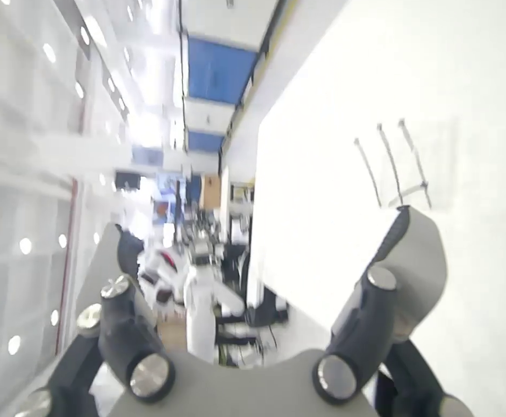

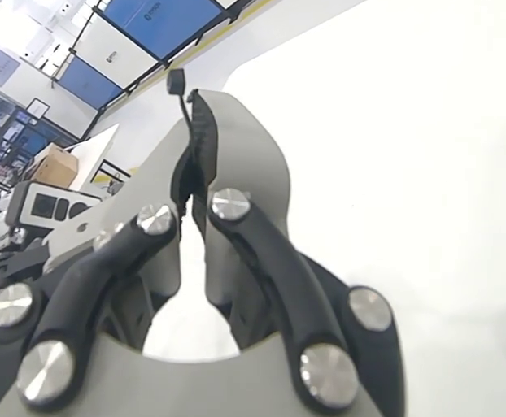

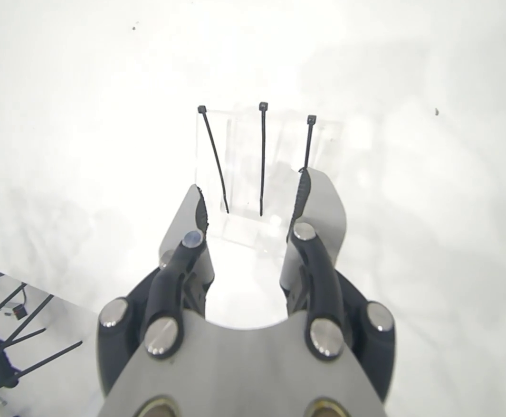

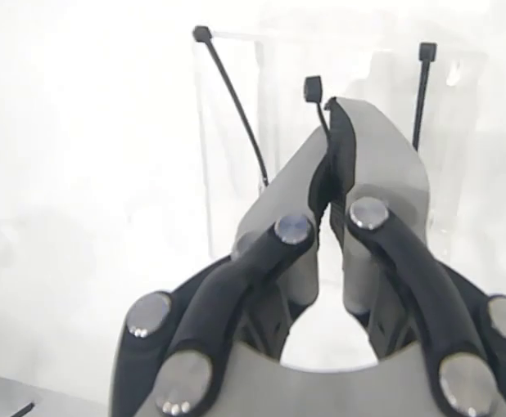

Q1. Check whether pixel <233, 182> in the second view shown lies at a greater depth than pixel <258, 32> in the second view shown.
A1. no

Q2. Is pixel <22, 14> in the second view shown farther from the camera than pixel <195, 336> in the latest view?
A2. yes

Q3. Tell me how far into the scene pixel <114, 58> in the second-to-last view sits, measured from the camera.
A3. around 0.19 m

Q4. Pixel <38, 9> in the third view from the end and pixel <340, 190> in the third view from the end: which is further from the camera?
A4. pixel <38, 9> in the third view from the end

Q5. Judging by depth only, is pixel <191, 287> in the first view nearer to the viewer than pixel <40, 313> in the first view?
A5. yes

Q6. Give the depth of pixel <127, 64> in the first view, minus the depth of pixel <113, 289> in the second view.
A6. 4.79 m

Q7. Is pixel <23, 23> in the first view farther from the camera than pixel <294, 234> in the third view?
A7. yes

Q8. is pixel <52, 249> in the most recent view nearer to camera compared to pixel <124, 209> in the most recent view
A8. no

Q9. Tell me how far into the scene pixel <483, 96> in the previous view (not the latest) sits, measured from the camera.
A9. around 0.11 m

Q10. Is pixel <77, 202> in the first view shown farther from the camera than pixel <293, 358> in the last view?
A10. yes

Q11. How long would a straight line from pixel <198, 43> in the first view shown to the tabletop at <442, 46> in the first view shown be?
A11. around 3.35 m

